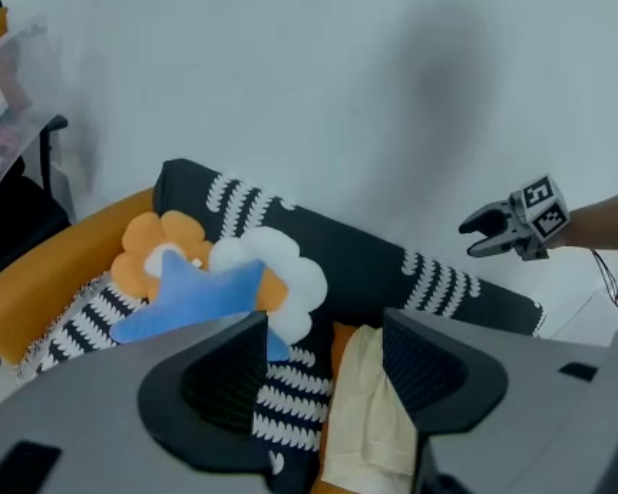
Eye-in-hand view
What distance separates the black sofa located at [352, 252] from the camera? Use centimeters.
61.3
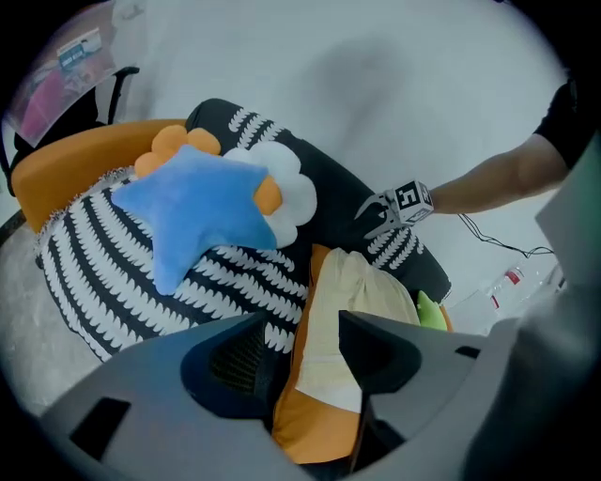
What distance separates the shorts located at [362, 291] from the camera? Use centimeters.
29.3
